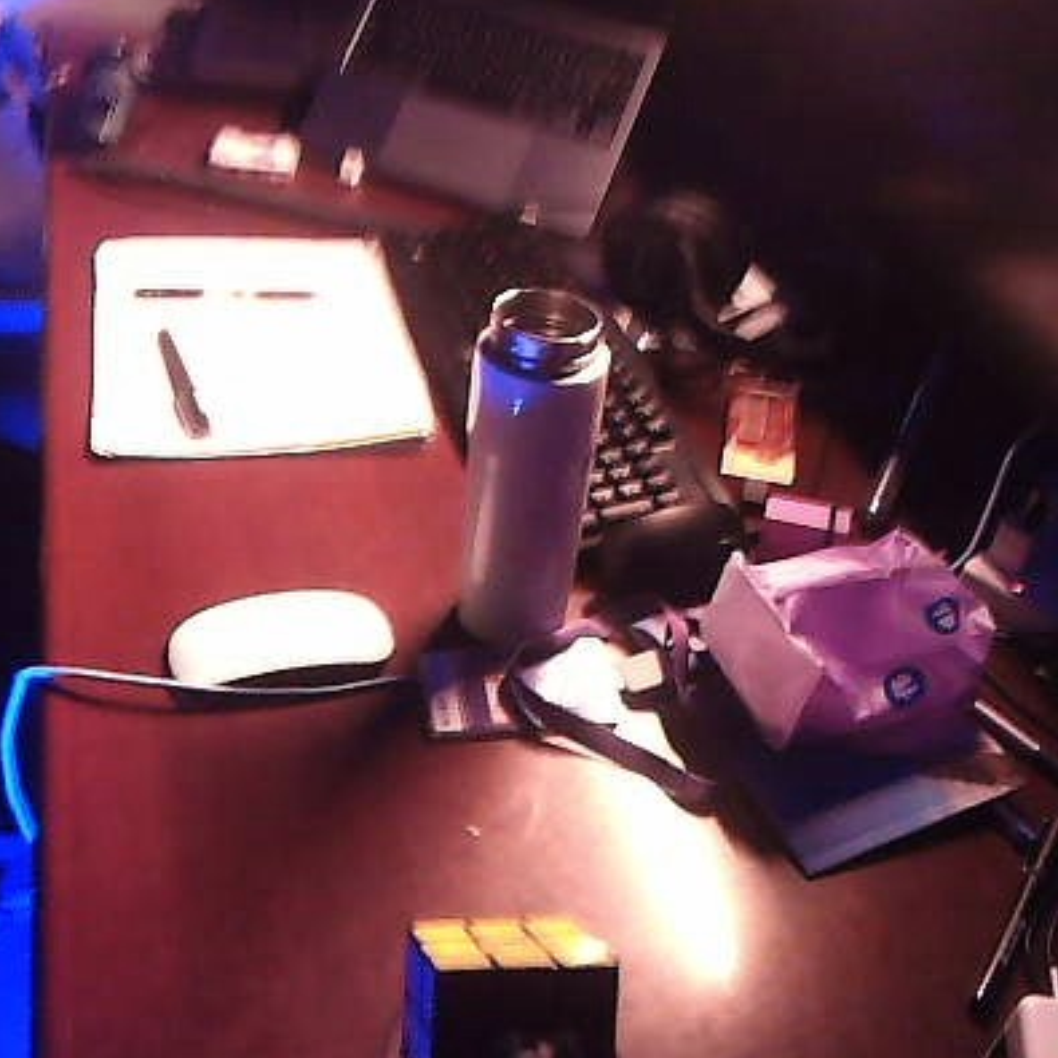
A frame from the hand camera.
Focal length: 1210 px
**If paint floods the photo upward from the bottom, does the mouse stay clear of it longer than the bottle at (539,362)? Return JSON.**
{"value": "no"}

**If this photo were flipped left-to-right, would the bottle at (539,362) appear to the left or right of the mouse? Return JSON.**
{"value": "left"}

**Which way would a fan aimed from the mouse at the bottle at (539,362) push the air, right or left as seen by the camera? Return JSON.**
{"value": "right"}

**If the photo is rotated 90 degrees clockwise, which ends up farther left: the bottle at (539,362) or the mouse? Return JSON.**
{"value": "the mouse"}

